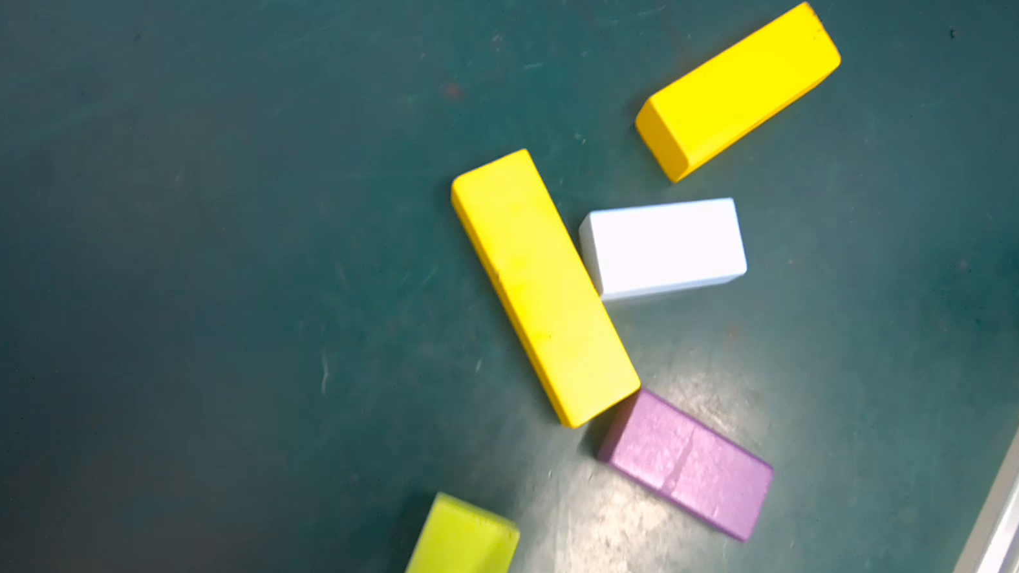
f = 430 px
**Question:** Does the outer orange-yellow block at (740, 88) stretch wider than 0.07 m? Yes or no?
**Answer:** No.

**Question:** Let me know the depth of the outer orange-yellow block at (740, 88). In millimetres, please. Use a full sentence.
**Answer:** From the lens, the outer orange-yellow block at (740, 88) is about 170 mm away.

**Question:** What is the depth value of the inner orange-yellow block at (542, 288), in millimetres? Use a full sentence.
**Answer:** The camera sees the inner orange-yellow block at (542, 288) at a depth of 150 mm.

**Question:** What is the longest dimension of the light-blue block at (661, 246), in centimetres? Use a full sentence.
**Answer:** Measured end to end, the light-blue block at (661, 246) is approximately 6.2 cm.

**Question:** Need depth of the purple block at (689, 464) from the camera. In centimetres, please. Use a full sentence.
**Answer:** Seen from the camera, the purple block at (689, 464) lies at a depth of 15.3 cm.

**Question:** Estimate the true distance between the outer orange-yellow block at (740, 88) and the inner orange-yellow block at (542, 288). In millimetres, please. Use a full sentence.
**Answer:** A string stretched from the outer orange-yellow block at (740, 88) to the inner orange-yellow block at (542, 288) would measure 111 mm.

